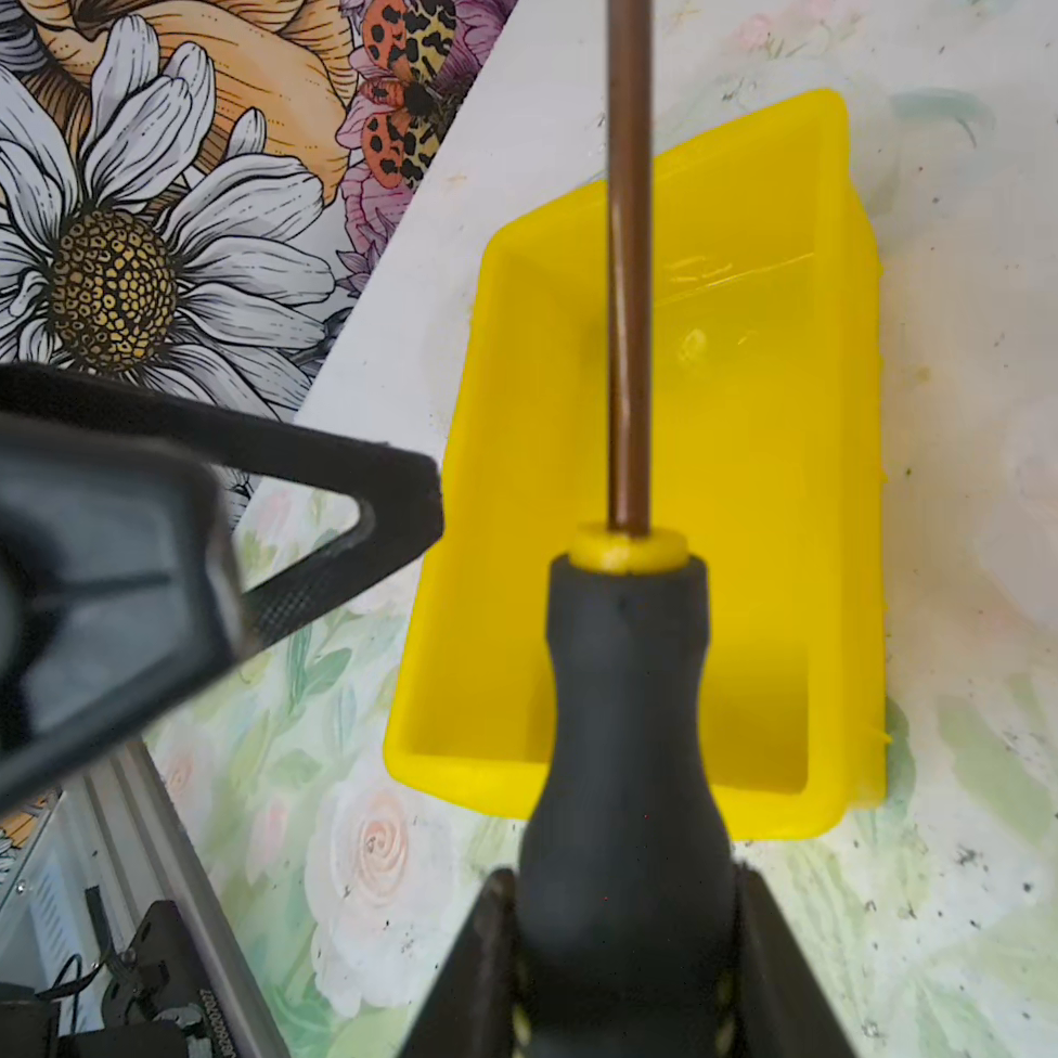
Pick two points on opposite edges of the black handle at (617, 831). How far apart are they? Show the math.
True size ≈ 2.1 cm
Edges: (526, 831), (725, 831)
Size in the image = 725 - 526 = 199 px
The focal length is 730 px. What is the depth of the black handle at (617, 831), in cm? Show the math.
Depth = focal length × true size / size in the image = 730 × 2.1 / 199 = 7.7 cm
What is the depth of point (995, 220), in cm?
29.4
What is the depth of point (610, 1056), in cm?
7.4
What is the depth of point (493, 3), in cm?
64.9
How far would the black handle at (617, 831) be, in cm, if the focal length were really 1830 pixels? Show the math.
Depth = focal length × true size / size in the image = 1830 × 2.1 / 199 = 19.3 cm
